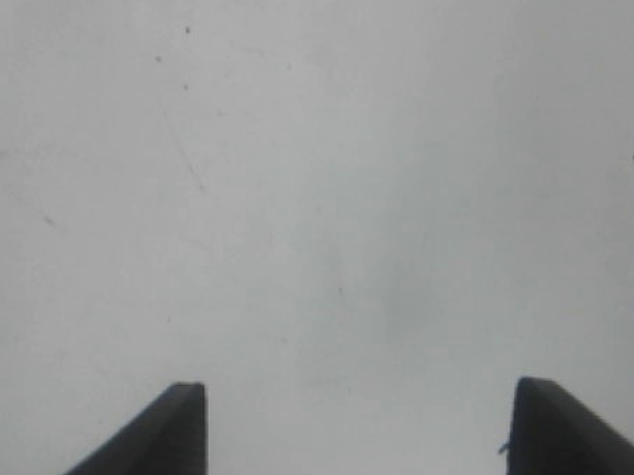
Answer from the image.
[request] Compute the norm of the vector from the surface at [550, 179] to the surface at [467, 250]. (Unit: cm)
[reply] Around 4.4 centimetres.
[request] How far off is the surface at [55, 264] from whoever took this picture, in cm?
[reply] Around 28.0 centimetres.
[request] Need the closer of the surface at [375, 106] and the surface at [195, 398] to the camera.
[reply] The surface at [195, 398].
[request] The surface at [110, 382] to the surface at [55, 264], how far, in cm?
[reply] Around 5.1 centimetres.
